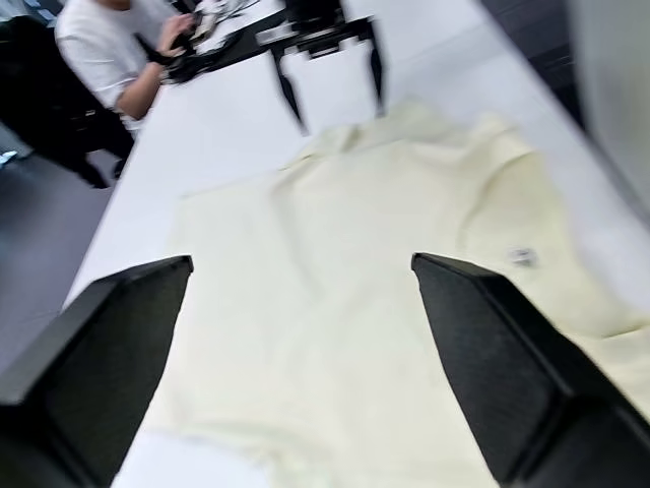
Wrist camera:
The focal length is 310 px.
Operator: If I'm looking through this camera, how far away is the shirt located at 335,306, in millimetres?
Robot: around 283 mm
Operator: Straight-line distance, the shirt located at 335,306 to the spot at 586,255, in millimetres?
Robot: around 190 mm
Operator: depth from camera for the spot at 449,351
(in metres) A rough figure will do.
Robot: around 0.08 m
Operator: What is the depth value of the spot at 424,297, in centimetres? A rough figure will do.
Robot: around 9 cm
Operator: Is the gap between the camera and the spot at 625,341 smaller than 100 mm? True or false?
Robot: false
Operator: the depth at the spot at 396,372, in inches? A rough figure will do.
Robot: around 9 in
